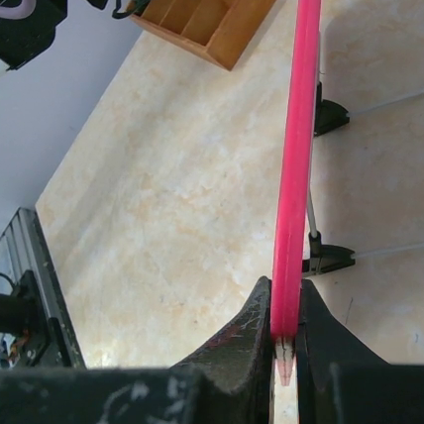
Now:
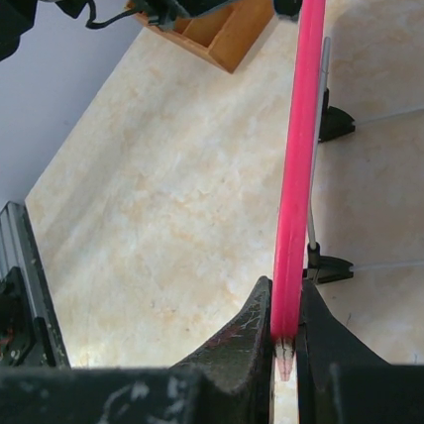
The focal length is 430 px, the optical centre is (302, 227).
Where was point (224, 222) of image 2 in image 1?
[228, 215]
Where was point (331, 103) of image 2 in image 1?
[325, 96]
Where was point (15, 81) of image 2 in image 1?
[21, 89]
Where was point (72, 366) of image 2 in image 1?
[86, 363]
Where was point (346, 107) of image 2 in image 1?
[341, 98]
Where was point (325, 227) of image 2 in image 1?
[325, 215]
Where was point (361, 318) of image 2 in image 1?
[362, 302]
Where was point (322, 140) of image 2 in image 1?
[318, 133]
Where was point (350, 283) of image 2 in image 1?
[351, 270]
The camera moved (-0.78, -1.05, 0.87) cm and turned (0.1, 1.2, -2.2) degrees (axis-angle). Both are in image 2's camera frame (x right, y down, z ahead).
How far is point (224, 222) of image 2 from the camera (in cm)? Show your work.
Same point in image 1: (228, 215)
Lens distortion: small
With the camera's turn undone = (228, 215) rotated by (-0.1, -1.2, 2.2) degrees = (219, 213)
Parallax in y = 213 - 222 = -9 px, too small to triangulate
Estimated depth ≈ 50.5 cm
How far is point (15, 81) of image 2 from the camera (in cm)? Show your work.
Same point in image 1: (21, 89)
Lens distortion: too large to triangulate
Estimated depth ≈ 78.3 cm
